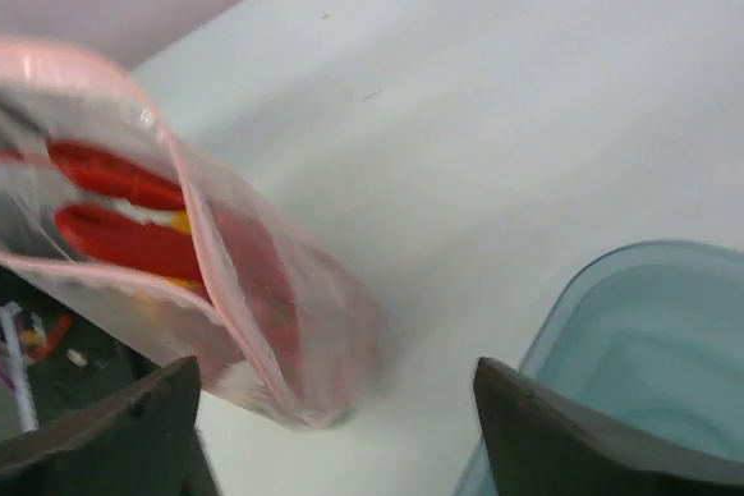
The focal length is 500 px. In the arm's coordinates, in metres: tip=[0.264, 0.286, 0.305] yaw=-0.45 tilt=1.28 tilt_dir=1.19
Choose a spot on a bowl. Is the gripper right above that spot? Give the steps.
Bowl: pixel (618, 370)
Going straight down, the gripper lands at: (420, 460)
Gap right in the picture ~ 0.161 m
Gap up in the picture ~ 0.064 m
Picture right, in the arm's axes = (cos(yaw), sin(yaw)) = (cos(-0.45), sin(-0.45)) = (0.900, -0.435)
Picture up, in the arm's axes = (-sin(yaw), cos(yaw)) = (0.435, 0.900)
Move = gap right * picture right + gap up * picture up = 0.161 * (0.900, -0.435) + 0.064 * (0.435, 0.900) = (0.173, -0.012) m
Goal = tip + move = (0.264, 0.286) + (0.173, -0.012) = (0.437, 0.274) m
Distance to move = sqrt(0.173**2 + (-0.012)**2) = 0.173 m
Lined up (within 0.02 m)? 0.173 >= 0.02, so no
